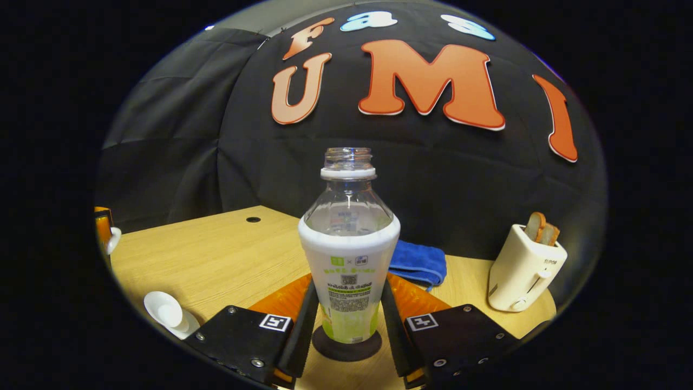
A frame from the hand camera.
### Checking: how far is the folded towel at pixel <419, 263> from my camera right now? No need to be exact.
30 cm

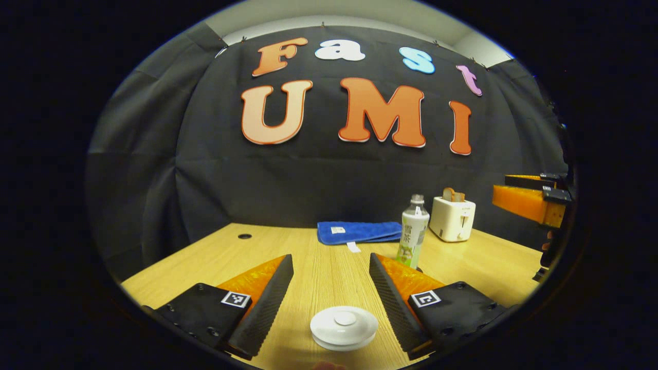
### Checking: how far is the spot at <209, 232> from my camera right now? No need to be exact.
62 cm

